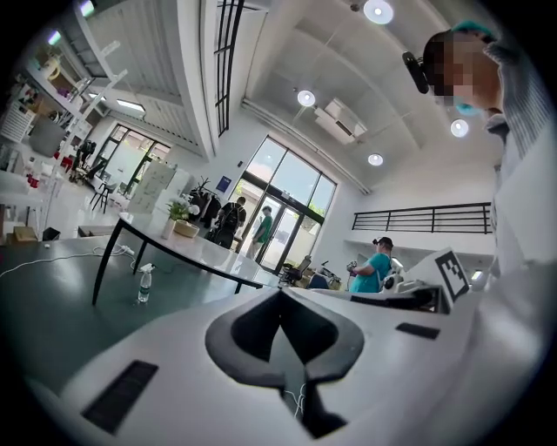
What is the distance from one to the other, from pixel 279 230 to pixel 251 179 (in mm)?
2048

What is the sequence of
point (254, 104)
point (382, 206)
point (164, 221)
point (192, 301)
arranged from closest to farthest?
point (192, 301)
point (164, 221)
point (254, 104)
point (382, 206)

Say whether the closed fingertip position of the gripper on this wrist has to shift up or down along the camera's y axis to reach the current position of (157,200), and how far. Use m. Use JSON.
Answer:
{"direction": "up", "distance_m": 0.608}

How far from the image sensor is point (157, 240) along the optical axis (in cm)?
58.6

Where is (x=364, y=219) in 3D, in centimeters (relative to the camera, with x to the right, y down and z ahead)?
(358.8, -12.7, 492.2)

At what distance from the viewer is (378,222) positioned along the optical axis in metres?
4.297

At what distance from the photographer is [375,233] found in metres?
4.182

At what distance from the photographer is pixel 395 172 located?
4.191m

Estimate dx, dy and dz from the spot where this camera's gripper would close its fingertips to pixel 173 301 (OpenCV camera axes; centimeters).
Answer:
(-112.5, 80.1, 94.9)

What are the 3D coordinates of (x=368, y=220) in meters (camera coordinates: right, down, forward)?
(3.643, -0.052, 4.701)

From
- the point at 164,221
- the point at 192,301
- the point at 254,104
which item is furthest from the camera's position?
the point at 254,104

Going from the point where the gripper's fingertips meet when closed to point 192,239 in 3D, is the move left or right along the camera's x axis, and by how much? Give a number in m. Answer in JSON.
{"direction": "left", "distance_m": 0.749}

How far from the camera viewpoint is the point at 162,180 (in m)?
2.780

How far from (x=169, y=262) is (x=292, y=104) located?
6.047m

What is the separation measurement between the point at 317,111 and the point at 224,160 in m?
3.386

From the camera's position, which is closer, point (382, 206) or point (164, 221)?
point (164, 221)

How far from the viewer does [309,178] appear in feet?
16.734

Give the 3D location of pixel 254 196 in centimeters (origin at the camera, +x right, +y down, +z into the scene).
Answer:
(-80.0, -87.3, 437.6)

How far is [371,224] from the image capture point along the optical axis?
14.925 ft

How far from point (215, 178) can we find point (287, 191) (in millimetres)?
2506

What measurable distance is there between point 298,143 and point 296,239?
12.107 ft

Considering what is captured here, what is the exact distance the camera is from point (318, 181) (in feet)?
16.997

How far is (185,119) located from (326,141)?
16.408 ft

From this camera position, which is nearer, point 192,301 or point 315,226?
point 192,301

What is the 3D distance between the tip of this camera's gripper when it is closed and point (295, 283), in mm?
4293

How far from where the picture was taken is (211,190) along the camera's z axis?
3.641 metres

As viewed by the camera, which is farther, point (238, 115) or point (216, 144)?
point (238, 115)
